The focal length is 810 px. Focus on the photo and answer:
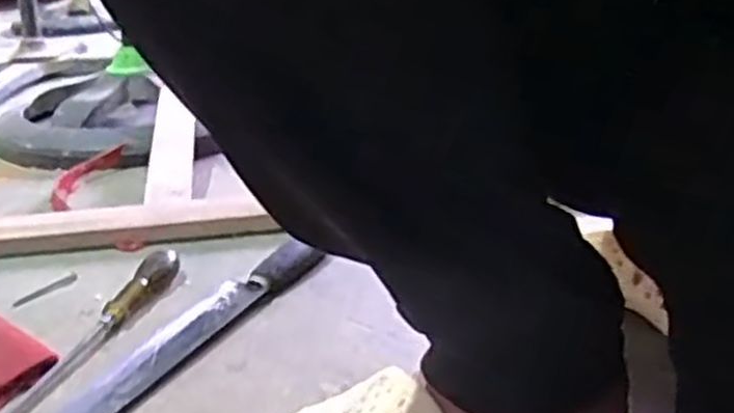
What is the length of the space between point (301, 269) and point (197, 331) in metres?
0.13

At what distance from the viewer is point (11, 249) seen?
2.640ft

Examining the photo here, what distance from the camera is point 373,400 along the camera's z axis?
0.47 meters

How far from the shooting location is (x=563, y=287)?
1.384 ft

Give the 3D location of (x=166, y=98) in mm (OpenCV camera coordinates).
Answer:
(-270, -144, 1046)

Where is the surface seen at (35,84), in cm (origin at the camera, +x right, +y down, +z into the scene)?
(-67.2, -24.4, 154.8)

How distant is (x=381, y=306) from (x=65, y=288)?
0.975 ft

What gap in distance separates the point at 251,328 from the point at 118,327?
11.3cm

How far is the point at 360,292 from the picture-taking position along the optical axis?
722 mm

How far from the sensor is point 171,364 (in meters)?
0.61

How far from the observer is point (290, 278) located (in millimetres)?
732

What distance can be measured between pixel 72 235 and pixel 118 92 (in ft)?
1.28

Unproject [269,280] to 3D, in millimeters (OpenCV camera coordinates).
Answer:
(-90, 65, 714)

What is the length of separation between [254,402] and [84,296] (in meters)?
0.24

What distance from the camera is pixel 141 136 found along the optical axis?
1.08 m

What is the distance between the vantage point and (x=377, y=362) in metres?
0.62

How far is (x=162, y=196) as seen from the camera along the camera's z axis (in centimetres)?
87.2
